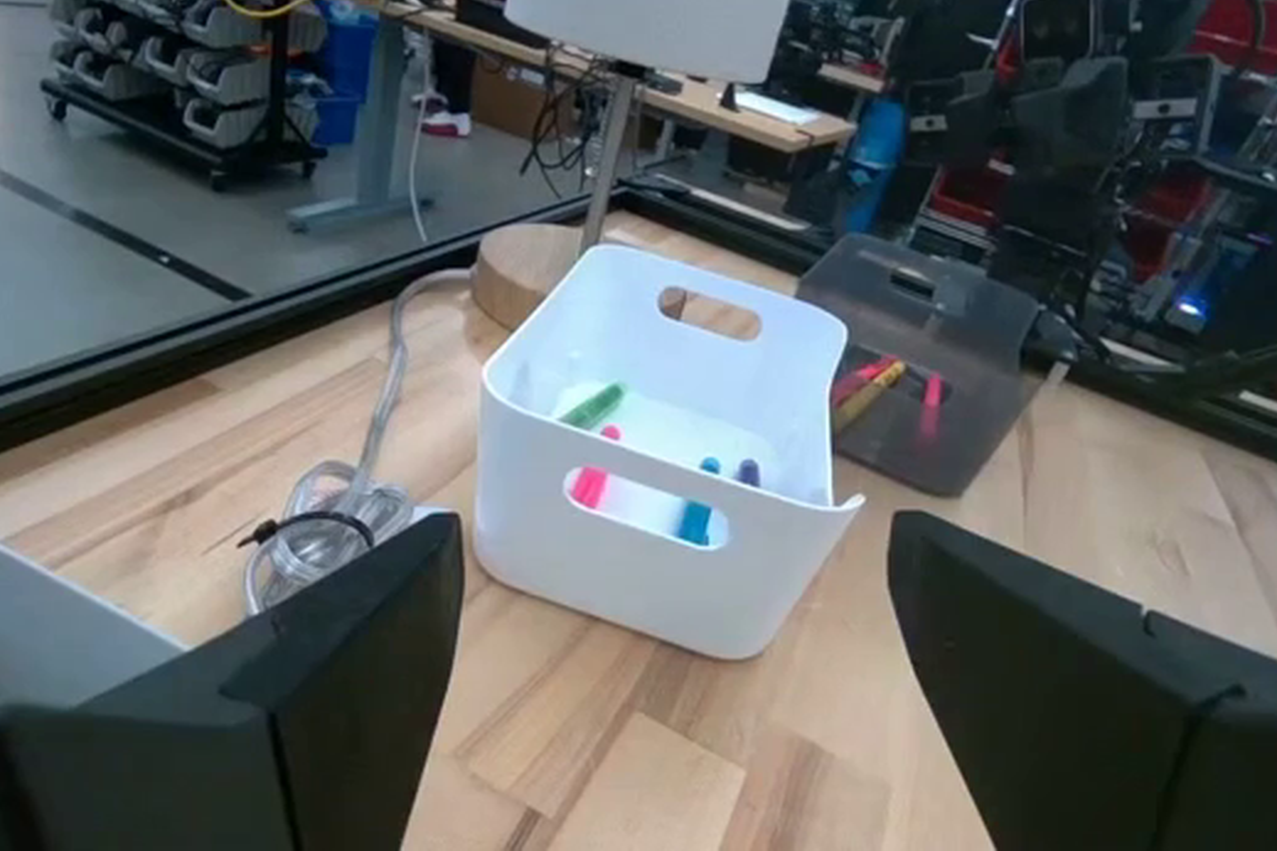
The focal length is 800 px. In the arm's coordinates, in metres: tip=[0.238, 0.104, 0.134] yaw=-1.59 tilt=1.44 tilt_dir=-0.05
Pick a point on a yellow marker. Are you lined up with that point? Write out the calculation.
Yellow marker: pixel (864, 397)
Going straight down, the gripper lands: below the image
Offset right in the image ≈ 0.156 m
Offset up in the image ≈ 0.313 m
Image right, in the arm's axes = (cos(yaw), sin(yaw)) = (cos(-1.59), sin(-1.59)) = (-0.019, -1.000)
Image up, in the arm's axes = (-sin(yaw), cos(yaw)) = (1.000, -0.019)
Move = offset right · image right + offset up · image up = 0.156 · (-0.019, -1.000) + 0.313 · (1.000, -0.019) = (0.310, -0.162) m
New position = tip + move = (0.238, 0.104) + (0.310, -0.162) = (0.548, -0.058) m
Length of the move = √(0.310² + (-0.162)²) = 0.350 m
Lined up (within 0.02 m)? 0.350 ≥ 0.02, so no
